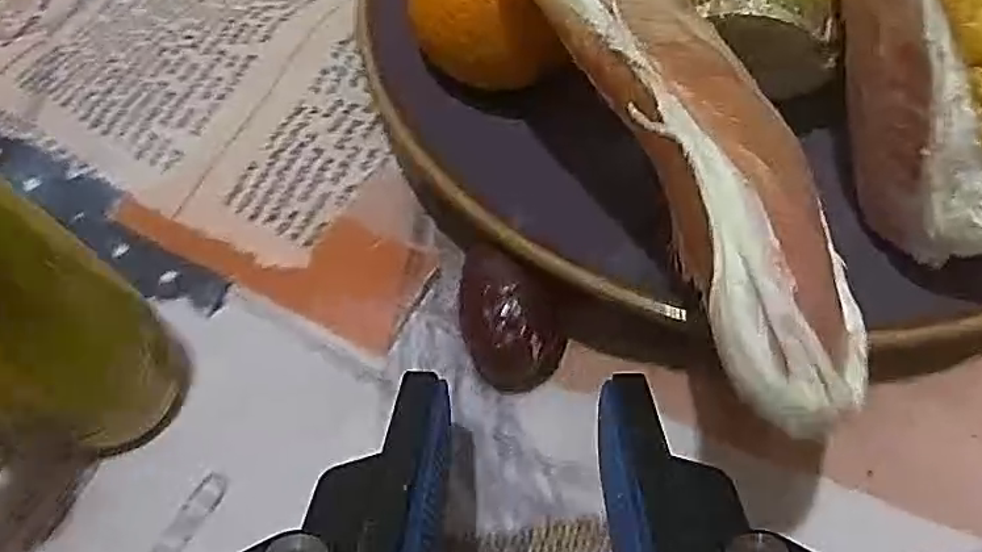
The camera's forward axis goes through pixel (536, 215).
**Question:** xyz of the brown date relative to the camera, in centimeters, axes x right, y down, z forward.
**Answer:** -0.1, 1.8, 13.6

